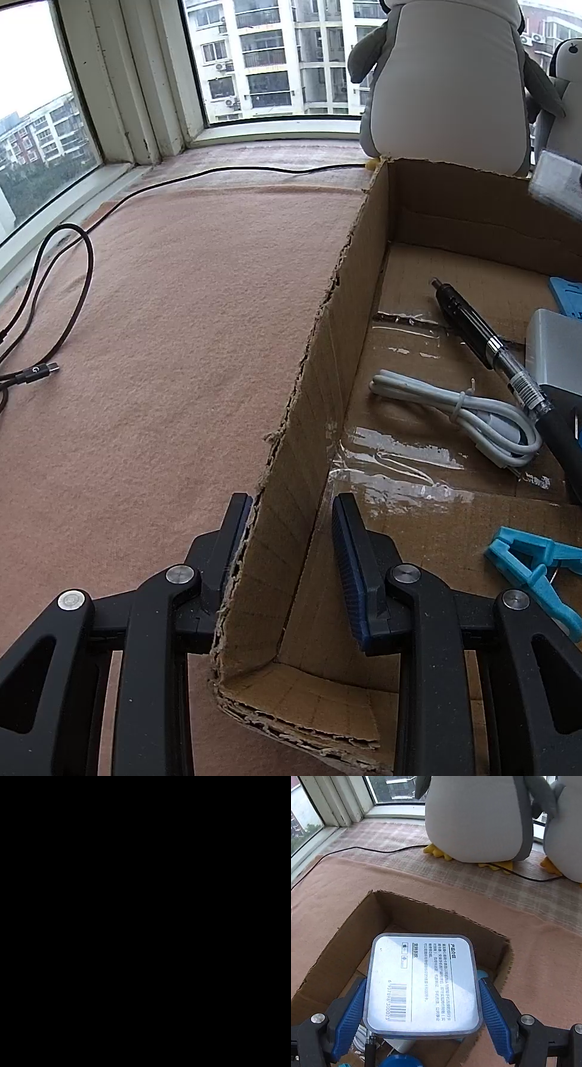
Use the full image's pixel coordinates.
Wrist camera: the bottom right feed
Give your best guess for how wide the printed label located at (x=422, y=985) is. That'd be about 6.1 cm.
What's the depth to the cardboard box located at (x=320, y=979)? It's roughly 19.6 cm from the lens.
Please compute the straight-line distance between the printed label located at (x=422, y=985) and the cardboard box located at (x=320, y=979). I get 15.0 cm.
